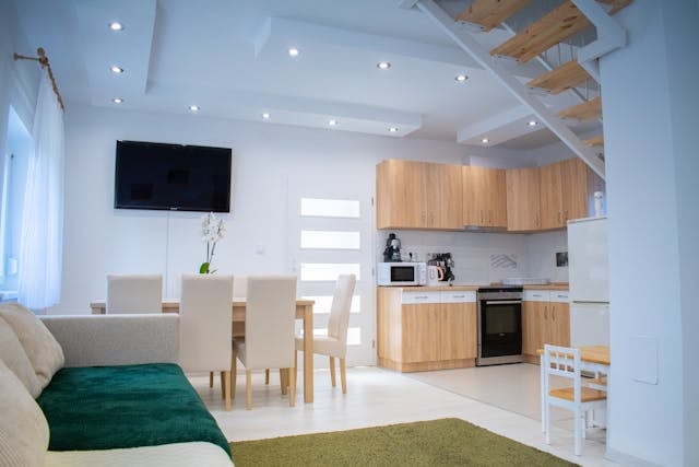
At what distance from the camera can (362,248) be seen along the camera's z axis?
6324 millimetres

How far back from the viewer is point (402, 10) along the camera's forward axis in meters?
3.68

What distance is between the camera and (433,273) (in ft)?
20.5

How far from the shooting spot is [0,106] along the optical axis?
3.53 m

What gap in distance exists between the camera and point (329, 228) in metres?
6.20

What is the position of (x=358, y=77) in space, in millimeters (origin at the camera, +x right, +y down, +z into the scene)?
(82, -1385, 4703)

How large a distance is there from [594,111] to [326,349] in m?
2.86

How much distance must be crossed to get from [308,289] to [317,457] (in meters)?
3.15

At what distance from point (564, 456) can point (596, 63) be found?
7.57 feet

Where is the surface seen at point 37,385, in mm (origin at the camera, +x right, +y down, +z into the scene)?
(-1355, 660, 2305)

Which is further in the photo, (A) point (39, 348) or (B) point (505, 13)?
(B) point (505, 13)

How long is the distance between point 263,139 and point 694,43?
423cm

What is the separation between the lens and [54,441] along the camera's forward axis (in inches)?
66.2

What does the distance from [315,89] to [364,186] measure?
63.3 inches

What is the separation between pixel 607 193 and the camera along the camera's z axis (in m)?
3.09

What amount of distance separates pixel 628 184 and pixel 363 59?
223cm

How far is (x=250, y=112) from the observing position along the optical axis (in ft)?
18.1

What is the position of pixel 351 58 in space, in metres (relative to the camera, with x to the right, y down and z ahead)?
(0.01, -1.39, 4.21)

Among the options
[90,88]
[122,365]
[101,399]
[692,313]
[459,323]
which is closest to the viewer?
[101,399]

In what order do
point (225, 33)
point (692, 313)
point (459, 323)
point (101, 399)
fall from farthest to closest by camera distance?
point (459, 323)
point (225, 33)
point (692, 313)
point (101, 399)

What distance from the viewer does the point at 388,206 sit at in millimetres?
6191

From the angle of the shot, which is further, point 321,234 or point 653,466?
point 321,234

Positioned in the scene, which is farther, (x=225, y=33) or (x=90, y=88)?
(x=90, y=88)
